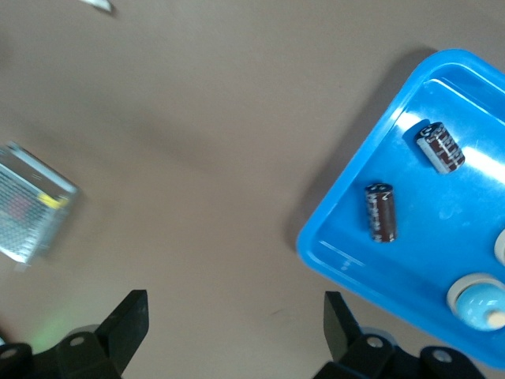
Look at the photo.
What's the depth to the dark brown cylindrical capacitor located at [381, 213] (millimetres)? 324
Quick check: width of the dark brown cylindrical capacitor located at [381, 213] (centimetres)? 2.6
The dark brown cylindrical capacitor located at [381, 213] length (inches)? 2.6
